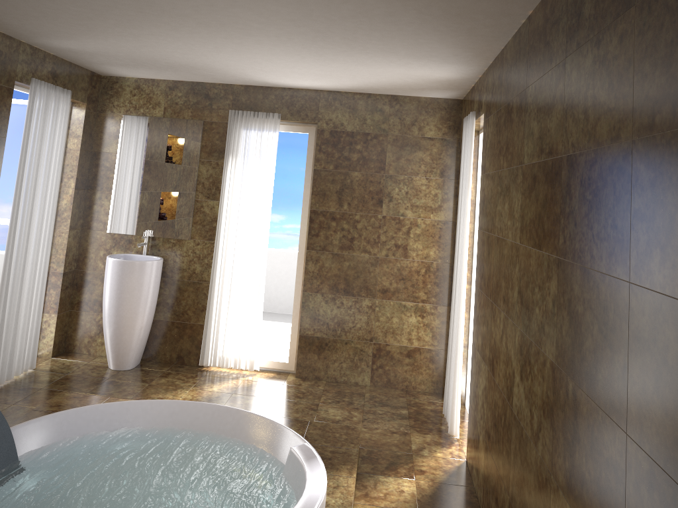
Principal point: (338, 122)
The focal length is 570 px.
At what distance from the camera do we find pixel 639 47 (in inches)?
57.5

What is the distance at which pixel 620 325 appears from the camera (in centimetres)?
146

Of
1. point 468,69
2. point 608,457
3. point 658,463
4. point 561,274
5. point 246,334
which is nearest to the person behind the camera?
point 658,463

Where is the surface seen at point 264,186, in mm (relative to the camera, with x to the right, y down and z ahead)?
(-660, 565, 5071)

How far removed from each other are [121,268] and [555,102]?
3.81 m

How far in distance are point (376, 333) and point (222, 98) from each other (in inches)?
97.7

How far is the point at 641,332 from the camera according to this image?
134cm

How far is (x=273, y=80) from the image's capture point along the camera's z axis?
193 inches

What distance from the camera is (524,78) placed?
2720 millimetres

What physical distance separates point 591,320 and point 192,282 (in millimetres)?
4039

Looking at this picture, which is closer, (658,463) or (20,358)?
(658,463)

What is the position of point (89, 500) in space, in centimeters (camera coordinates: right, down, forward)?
(-115, 175, 265)

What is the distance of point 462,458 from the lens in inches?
142

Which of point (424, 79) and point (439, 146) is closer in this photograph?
point (424, 79)

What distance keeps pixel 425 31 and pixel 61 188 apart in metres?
3.66

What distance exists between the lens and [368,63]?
13.1 feet

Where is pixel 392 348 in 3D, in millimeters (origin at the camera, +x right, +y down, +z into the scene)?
(456, 1911, 4839)

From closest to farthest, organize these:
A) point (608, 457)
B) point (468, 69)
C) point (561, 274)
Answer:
point (608, 457) → point (561, 274) → point (468, 69)

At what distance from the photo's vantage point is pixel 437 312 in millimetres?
4848

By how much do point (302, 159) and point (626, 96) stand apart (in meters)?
19.8

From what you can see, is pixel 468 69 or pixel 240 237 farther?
pixel 240 237

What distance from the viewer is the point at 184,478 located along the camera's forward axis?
292cm

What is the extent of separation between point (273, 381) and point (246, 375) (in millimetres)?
265
